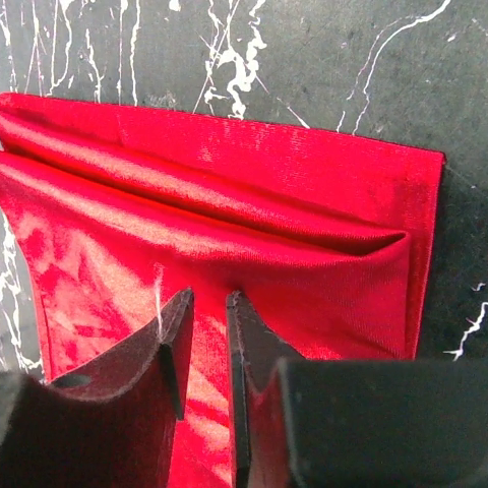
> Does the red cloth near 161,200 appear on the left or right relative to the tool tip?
Left
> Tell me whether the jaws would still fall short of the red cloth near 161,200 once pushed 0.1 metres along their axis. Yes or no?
No
